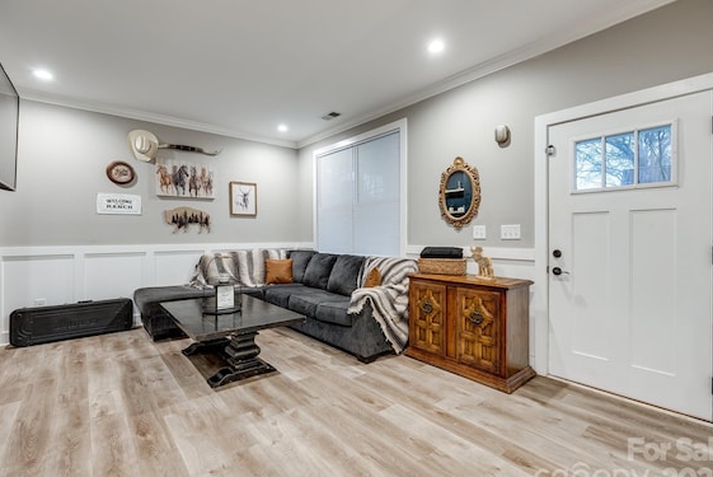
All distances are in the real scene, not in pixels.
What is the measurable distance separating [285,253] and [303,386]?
293 centimetres

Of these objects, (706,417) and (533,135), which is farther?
(533,135)

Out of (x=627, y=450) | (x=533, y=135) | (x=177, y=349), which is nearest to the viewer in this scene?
(x=627, y=450)

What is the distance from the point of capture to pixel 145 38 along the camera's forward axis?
9.08 ft

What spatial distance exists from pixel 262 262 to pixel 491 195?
10.9 ft

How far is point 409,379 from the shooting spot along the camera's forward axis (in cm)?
278

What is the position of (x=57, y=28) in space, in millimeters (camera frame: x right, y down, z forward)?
(-2265, -1589, 2620)

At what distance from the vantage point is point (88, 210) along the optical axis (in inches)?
163

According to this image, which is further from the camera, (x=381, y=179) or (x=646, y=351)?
(x=381, y=179)

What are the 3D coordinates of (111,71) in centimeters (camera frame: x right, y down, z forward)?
(-235, -160, 332)

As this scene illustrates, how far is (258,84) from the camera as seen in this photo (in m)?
3.66

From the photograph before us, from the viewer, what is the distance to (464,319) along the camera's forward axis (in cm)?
285

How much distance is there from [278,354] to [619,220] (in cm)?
301

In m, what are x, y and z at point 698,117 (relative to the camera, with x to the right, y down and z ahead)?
(2.11, -0.74, 2.18)

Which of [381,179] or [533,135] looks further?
[381,179]

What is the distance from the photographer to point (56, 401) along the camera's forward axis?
7.78ft

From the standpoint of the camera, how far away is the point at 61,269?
13.0ft

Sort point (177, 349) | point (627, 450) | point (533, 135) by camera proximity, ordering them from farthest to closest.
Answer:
point (177, 349) → point (533, 135) → point (627, 450)

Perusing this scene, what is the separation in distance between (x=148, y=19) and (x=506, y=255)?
3.37 m

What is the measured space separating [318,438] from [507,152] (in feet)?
8.82

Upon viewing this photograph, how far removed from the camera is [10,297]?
12.1ft

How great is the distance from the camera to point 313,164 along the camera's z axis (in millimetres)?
5575

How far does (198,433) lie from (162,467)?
0.99 ft
